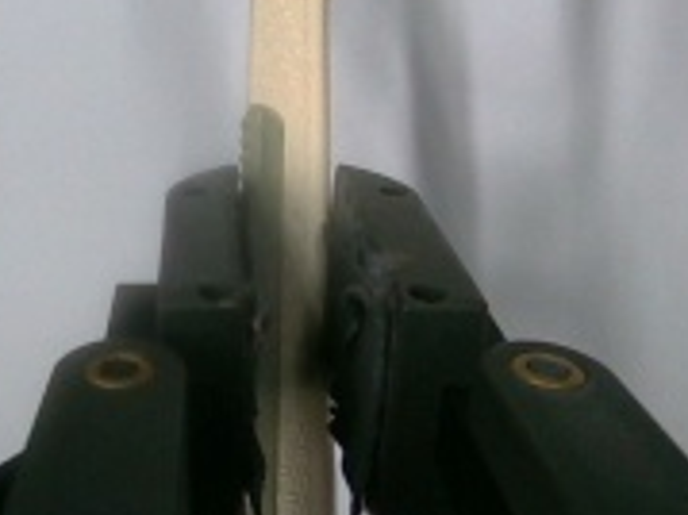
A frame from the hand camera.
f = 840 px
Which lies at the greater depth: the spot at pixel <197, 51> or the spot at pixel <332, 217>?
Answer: The spot at pixel <197, 51>
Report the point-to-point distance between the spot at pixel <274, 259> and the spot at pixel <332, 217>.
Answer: 0.3 inches
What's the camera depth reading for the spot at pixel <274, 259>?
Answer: 3.8 inches
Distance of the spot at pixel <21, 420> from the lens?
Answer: 7.0 inches
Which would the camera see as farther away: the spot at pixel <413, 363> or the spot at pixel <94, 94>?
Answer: The spot at pixel <94, 94>
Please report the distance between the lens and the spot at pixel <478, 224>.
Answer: 6.7 inches
